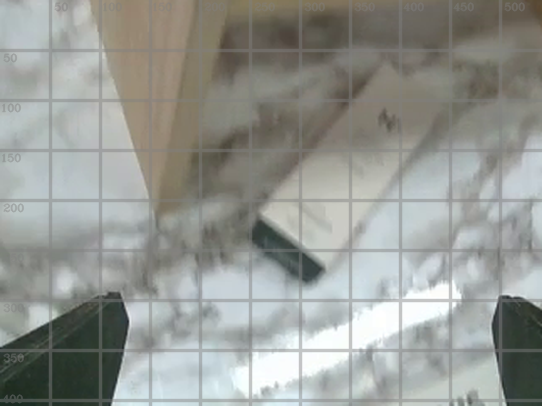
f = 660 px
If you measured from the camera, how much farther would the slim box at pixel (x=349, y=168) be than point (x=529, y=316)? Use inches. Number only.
12.8
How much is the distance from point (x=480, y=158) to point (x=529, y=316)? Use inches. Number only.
16.4
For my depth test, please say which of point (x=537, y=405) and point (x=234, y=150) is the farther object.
point (x=234, y=150)
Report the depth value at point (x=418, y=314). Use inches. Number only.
17.8
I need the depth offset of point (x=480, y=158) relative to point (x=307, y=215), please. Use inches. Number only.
3.6
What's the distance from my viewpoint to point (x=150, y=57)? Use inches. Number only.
13.5
